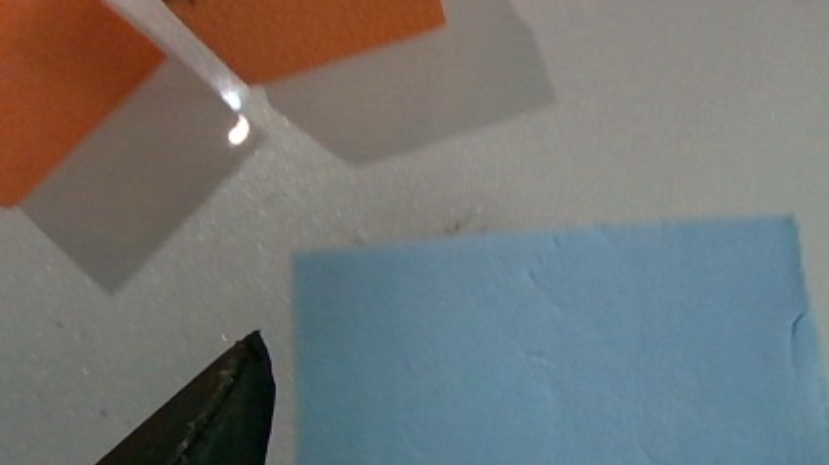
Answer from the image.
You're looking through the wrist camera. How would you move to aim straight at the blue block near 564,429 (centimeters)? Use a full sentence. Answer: Before approaching the blue block near 564,429, the arm must first move 0.3 cm to the left and 0.1 cm down.
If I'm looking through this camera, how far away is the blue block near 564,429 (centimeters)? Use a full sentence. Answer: Measured from the camera, the blue block near 564,429 is 8.9 cm away.
